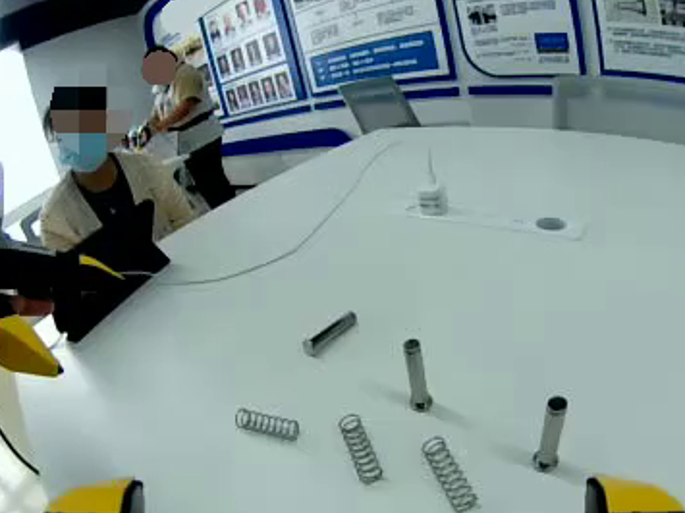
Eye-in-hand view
What's the distance from my viewpoint to point (269, 53) (cm)? 294.9
Does the camera see point (43, 189) from a shorter distance than point (369, 369)? Yes or no? no
How far are point (369, 369) and point (35, 141) from each other (cm)? 449.9
How far off is point (43, 189) from point (597, 427) (cm)? 457.9
What's the camera depth reading for point (597, 427) (cm)? 21.3
What is the distance between the camera and point (49, 490) (cm)? 25.6
What distance is point (35, 141) from the camera at (cm)? 319.5
Please give distance of point (49, 490) from point (269, 53). Answer in cm. 328.5
